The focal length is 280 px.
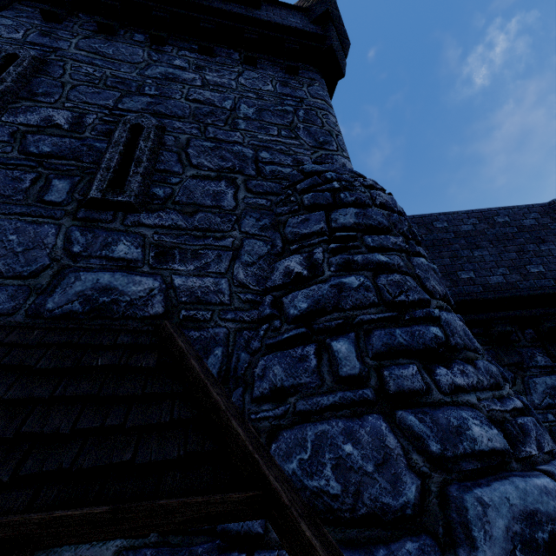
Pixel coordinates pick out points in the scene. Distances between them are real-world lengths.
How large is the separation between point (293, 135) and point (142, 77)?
3032 millimetres

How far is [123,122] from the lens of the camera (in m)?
4.22

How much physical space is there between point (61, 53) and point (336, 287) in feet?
21.6

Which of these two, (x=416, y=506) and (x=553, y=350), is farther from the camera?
(x=553, y=350)

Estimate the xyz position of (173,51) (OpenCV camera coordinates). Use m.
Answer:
(-2.27, -4.91, 6.03)

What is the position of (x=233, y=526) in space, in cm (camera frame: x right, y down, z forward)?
(-32, 180, 201)

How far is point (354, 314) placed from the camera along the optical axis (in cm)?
272

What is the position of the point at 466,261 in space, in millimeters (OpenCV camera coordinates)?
(4314, -367, 6348)

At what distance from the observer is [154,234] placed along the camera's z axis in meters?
3.37

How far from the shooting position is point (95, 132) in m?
4.13

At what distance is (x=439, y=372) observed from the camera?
2377 millimetres

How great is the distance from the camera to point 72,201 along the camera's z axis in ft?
11.1

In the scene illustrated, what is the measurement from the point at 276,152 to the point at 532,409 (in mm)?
4747

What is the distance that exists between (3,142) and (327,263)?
450 centimetres

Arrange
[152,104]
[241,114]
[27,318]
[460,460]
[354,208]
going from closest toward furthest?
[460,460], [27,318], [354,208], [152,104], [241,114]

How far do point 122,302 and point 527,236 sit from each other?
8.51 meters

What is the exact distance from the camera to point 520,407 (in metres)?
2.57

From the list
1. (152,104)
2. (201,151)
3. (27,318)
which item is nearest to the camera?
(27,318)

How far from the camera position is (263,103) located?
222 inches

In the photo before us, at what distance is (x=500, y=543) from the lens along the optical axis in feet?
5.23

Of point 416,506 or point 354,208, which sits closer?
point 416,506

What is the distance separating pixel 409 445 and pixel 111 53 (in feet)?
25.6

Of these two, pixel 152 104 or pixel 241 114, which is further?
pixel 241 114
